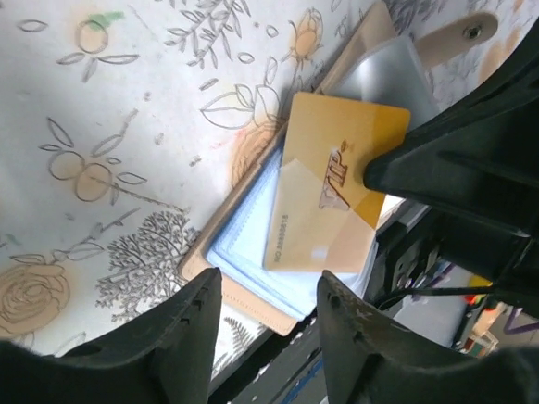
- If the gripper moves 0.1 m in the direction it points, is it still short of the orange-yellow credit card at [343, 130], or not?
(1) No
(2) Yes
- (1) No
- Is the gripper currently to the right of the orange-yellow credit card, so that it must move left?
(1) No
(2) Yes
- (1) No
